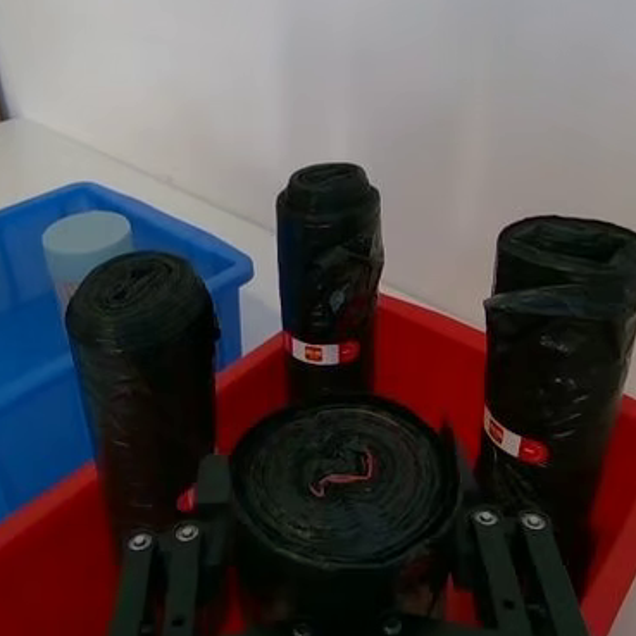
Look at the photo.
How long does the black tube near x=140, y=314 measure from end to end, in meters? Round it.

0.08 m

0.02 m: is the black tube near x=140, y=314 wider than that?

yes

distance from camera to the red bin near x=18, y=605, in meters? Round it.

0.23 m

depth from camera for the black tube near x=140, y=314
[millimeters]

185 mm

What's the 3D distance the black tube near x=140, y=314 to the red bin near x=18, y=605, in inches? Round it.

5 in

